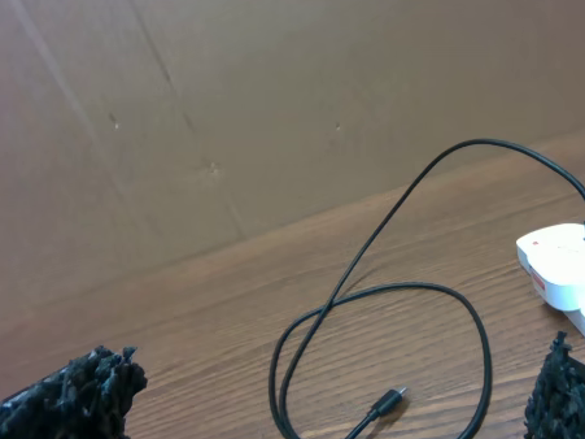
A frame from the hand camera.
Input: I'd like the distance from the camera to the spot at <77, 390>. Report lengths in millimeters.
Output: 80 millimeters
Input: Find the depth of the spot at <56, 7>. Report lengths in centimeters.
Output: 56.0 centimeters
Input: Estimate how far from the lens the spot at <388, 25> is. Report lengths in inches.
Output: 20.9 inches
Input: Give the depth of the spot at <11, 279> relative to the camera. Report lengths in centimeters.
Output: 73.6 centimeters
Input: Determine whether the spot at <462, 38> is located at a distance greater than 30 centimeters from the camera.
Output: yes
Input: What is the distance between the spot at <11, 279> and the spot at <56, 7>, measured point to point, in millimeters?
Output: 438 millimeters
